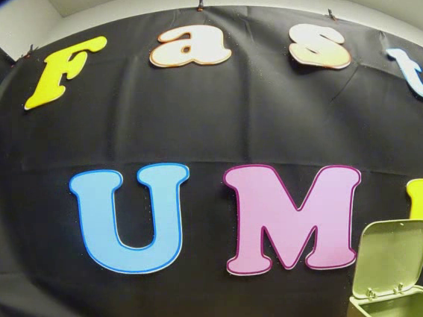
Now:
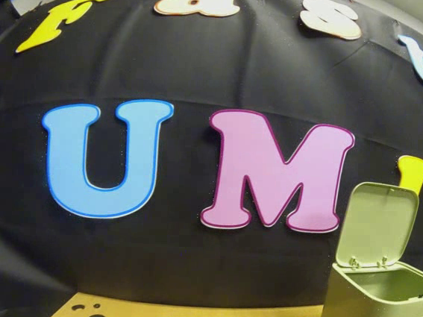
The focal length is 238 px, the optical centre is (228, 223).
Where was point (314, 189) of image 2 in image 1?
[328, 230]
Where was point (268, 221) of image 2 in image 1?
[289, 264]
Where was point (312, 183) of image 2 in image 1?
[325, 225]
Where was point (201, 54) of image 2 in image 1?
[205, 111]
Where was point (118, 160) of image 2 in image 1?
[146, 222]
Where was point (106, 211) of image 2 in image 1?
[140, 267]
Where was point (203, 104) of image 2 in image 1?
[215, 162]
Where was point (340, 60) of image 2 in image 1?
[336, 94]
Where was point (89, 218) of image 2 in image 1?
[126, 273]
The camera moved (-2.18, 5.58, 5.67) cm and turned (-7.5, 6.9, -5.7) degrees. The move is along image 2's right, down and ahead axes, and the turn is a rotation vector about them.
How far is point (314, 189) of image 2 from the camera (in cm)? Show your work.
In image 1: (328, 230)
Lens distortion: too large to triangulate
Depth ≈ 54.6 cm
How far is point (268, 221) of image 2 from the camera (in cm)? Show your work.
In image 1: (289, 264)
Lens distortion: too large to triangulate
Depth ≈ 55.5 cm
